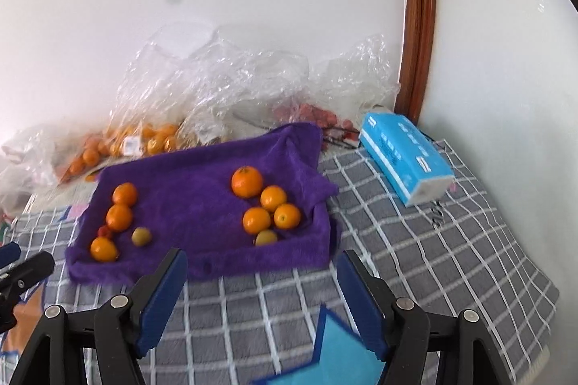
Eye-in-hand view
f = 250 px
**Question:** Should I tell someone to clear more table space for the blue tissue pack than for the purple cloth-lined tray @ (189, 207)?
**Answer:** no

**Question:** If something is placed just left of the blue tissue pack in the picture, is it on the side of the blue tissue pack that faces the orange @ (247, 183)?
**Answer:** yes

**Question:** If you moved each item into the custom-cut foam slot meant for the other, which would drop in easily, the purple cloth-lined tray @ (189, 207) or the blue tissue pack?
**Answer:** the blue tissue pack

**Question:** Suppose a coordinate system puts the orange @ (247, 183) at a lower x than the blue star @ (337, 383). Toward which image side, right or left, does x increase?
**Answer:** right

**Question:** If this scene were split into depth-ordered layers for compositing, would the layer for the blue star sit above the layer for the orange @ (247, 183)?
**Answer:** yes

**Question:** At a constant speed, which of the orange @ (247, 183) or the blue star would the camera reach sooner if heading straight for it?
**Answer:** the blue star

